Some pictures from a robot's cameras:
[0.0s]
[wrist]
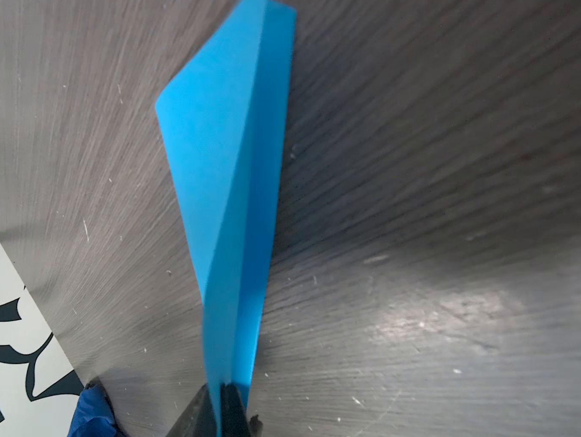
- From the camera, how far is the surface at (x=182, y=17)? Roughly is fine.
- 108 millimeters
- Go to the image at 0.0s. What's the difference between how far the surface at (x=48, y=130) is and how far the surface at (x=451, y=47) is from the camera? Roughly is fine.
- 117 millimeters
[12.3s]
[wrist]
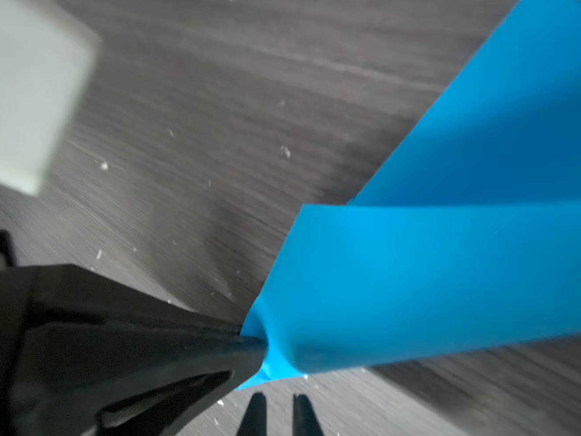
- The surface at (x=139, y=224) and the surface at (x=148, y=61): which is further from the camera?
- The surface at (x=139, y=224)
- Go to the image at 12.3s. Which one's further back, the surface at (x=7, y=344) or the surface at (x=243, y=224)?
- The surface at (x=243, y=224)
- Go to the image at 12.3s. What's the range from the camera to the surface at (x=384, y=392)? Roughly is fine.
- 102 millimeters
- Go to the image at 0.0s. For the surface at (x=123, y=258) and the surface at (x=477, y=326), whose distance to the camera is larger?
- The surface at (x=123, y=258)
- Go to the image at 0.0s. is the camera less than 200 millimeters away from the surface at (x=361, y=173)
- Yes
